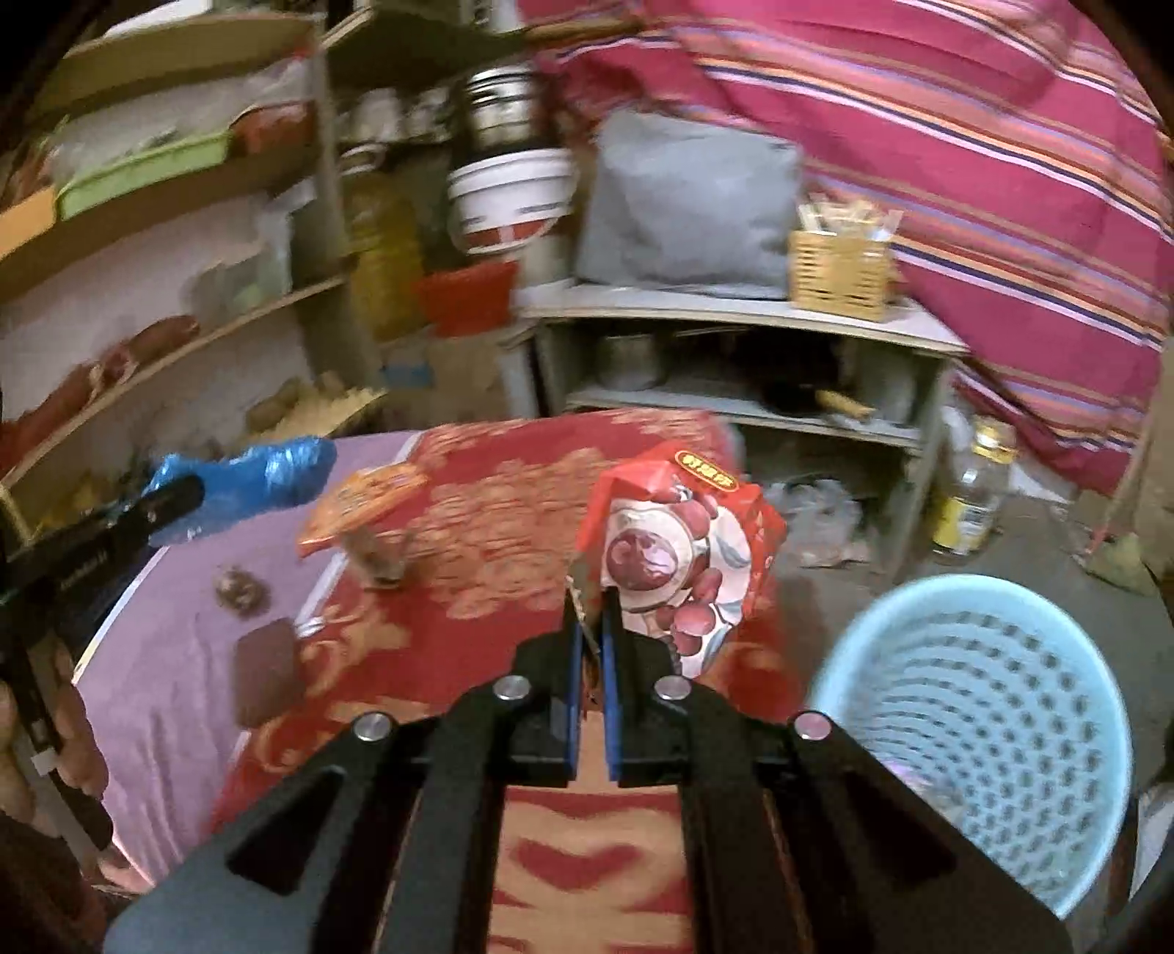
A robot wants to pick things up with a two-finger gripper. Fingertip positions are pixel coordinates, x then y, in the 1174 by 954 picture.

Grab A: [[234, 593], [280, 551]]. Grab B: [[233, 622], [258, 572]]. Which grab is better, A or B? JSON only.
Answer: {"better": "B", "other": "finger_hits_object"}

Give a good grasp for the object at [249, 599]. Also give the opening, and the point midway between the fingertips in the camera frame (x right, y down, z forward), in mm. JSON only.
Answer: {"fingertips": [[219, 618], [269, 575]], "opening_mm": 64, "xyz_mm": [-300, 100, 299]}

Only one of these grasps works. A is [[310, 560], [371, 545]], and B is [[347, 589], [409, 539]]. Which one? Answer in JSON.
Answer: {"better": "B", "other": "misses"}

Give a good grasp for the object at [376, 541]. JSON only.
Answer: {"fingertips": [[361, 591], [387, 536]]}

